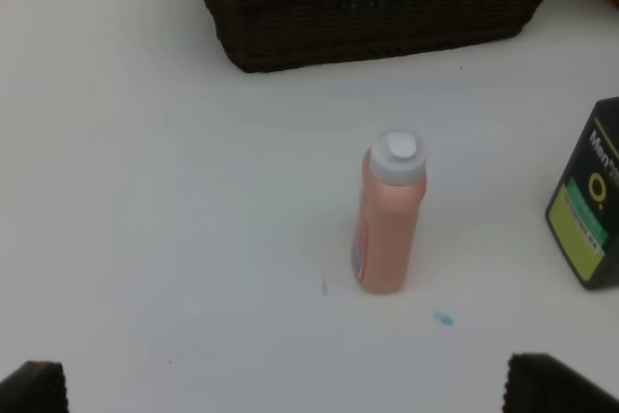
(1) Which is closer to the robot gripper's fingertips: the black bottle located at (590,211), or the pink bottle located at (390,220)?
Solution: the pink bottle
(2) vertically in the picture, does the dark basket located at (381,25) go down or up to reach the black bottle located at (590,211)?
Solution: down
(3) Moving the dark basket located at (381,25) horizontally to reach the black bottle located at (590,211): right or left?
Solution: right
